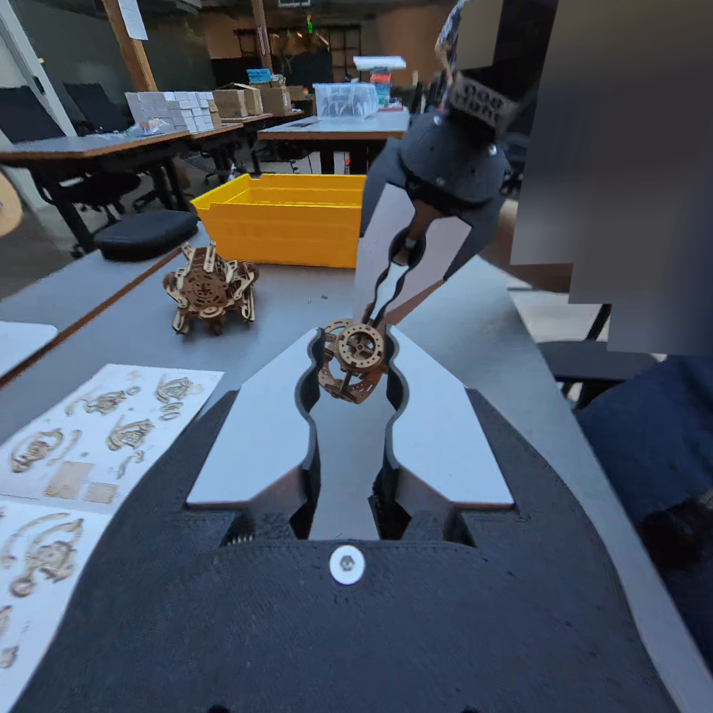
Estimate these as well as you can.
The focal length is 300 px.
Input: Estimate the camera's range to point (239, 509). Report lengths in inches. Just the number.
Output: 2.5
Input: Estimate the camera's range to point (62, 318). Report lengths in inches. Just the number.
Output: 16.3
Input: Estimate the camera's range to point (136, 328). Report lengths in inches. Just the number.
Output: 15.5
